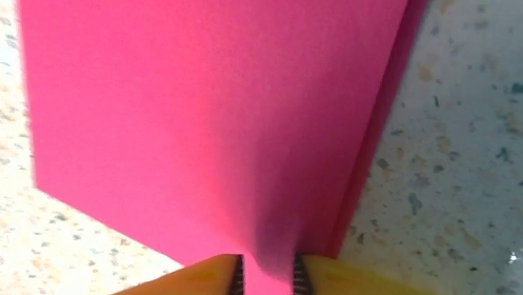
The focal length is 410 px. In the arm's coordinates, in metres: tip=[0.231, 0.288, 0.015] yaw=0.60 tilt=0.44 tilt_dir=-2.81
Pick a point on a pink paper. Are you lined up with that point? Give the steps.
Pink paper: pixel (209, 33)
Going straight down, the gripper lands at: (279, 259)
Error right in the image ~ -0.014 m
Error up in the image ~ 0.053 m
Image right, in the arm's axes = (cos(yaw), sin(yaw)) = (cos(0.60), sin(0.60)) = (0.825, 0.565)
Image up, in the arm's axes = (-sin(yaw), cos(yaw)) = (-0.565, 0.825)
Move = error right * image right + error up * image up = -0.014 * (0.825, 0.565) + 0.053 * (-0.565, 0.825) = (-0.041, 0.036) m
Goal = tip + move = (0.231, 0.288) + (-0.041, 0.036) = (0.190, 0.324) m
Distance to move = sqrt((-0.041)**2 + 0.036**2) = 0.055 m
Lined up (within 0.02 m)? 0.055 >= 0.02, so no
